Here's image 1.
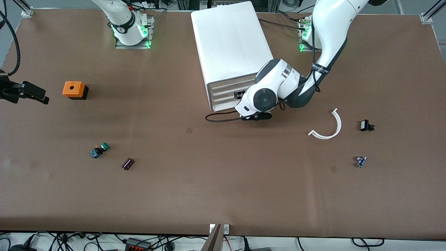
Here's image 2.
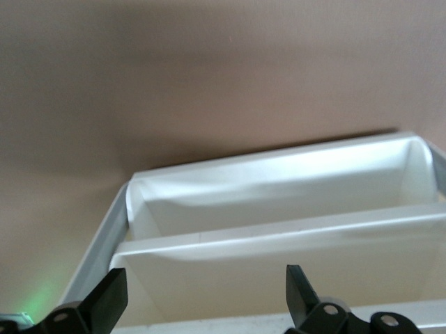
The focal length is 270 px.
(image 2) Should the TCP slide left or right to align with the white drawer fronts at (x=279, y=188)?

Right.

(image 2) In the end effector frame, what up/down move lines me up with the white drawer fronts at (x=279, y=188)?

3.8 centimetres up.

